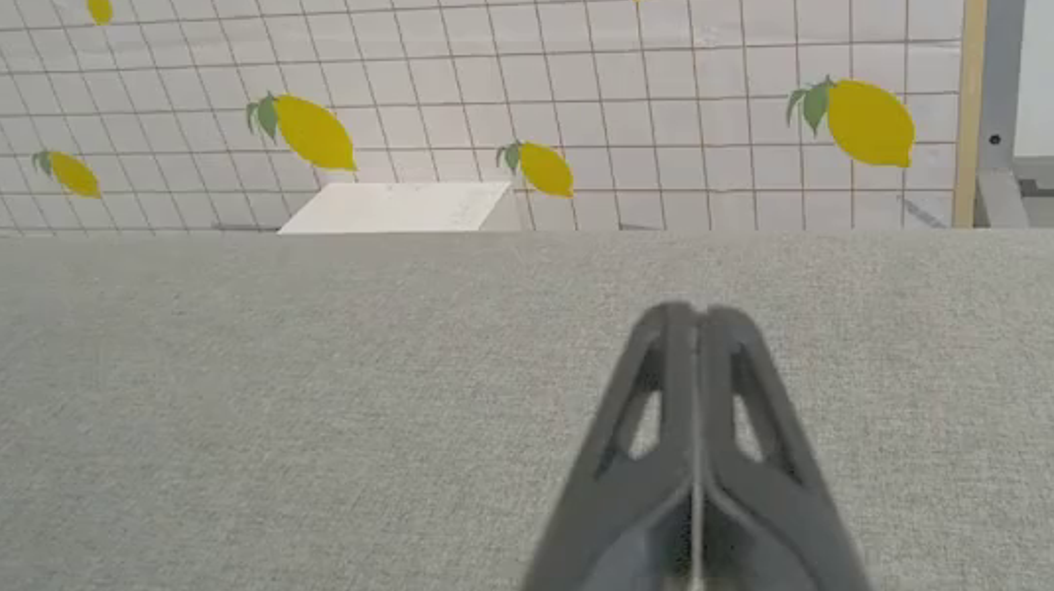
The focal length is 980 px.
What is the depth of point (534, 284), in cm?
43.3
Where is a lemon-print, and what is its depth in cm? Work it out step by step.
Position in the image: (848, 105)
Edge pixels: (803, 87), (911, 148)
Span in pixels = √((911 - 803)² + (148 - 87)²) = 124 px
Real span ≈ 12.0 cm
Distance = focal length × real span / span in pixels = 980 × 12.0 / 124 = 94.8 cm
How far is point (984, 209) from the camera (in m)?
0.982
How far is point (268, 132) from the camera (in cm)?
108.3
